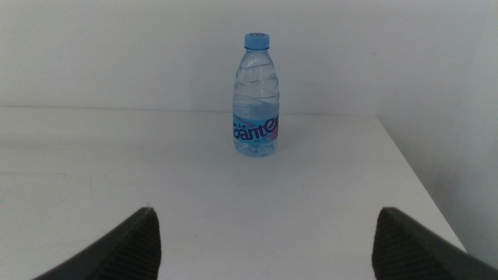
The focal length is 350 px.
Would the gripper still be short of the bottle after advancing 70 centimetres in the direction it points?

Nope.

